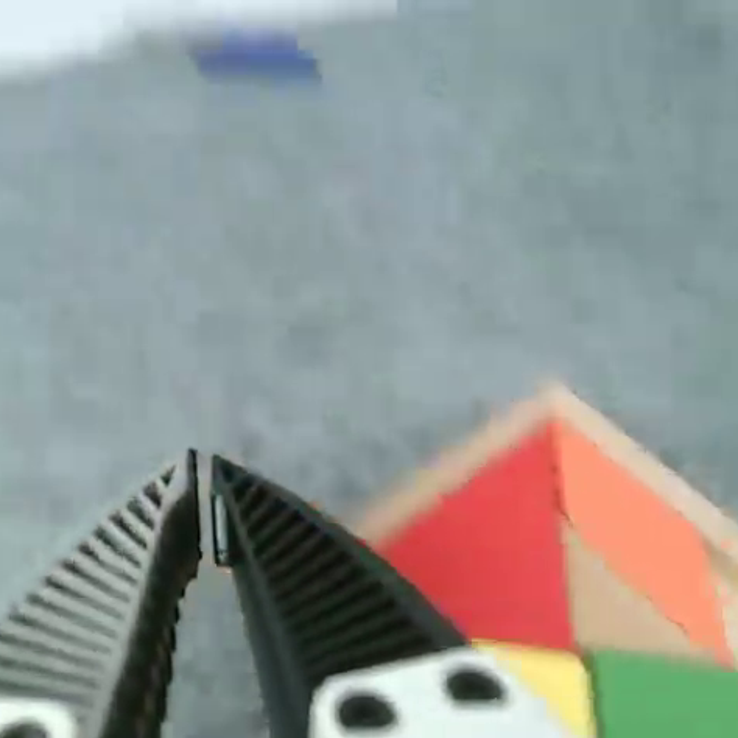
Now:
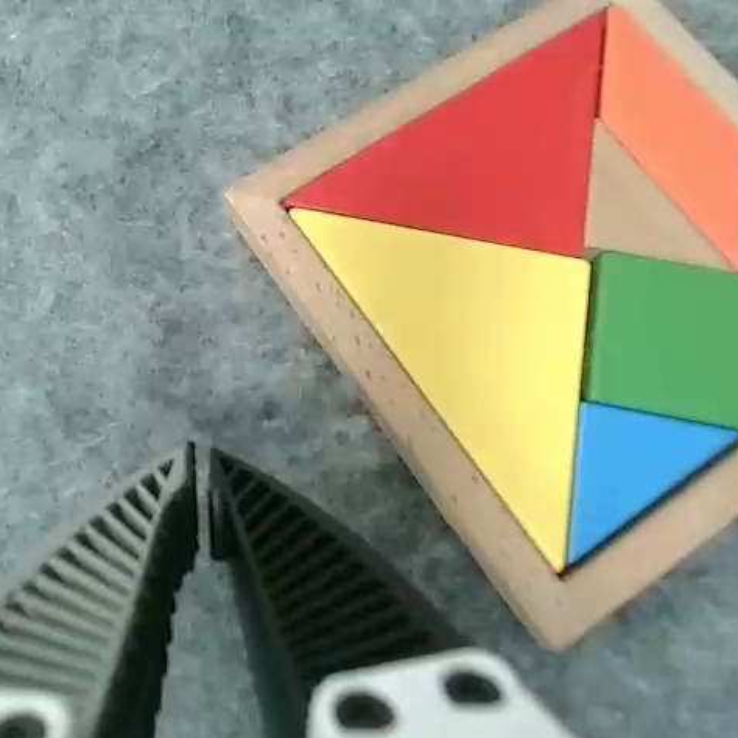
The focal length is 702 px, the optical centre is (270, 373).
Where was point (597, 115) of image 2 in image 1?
[562, 514]
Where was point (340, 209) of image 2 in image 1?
hidden
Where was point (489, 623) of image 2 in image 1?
out of view
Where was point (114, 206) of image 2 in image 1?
hidden
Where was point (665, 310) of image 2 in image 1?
[661, 707]
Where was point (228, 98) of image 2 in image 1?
hidden
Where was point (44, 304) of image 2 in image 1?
hidden
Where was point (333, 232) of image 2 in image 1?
hidden
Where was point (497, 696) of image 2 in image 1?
on the gripper
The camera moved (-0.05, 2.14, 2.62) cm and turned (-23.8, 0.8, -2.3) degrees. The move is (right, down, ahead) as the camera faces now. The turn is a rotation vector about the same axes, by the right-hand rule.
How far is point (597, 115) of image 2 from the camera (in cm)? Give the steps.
Same point in image 1: (562, 514)
Lens distortion: small
With the camera's turn undone = (562, 514) rotated by (23.8, -0.8, 2.3) degrees = (551, 230)
Parallax in y = 230 − 115 = 115 px
Pixels from centre = 230 − 373 = -143 px
Depth = (focal length × move down − pixels from centre × move ahead) / parallax = (702 × 2.14 − (-143) × 2.62) / 115 = (1502.28 − (-374.66)) / 115 = 1876.94 / 115 = 16.3 cm
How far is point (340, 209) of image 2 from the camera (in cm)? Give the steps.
Same point in image 1: hidden, so can't triangulate
Depth ≈ 16.2 cm
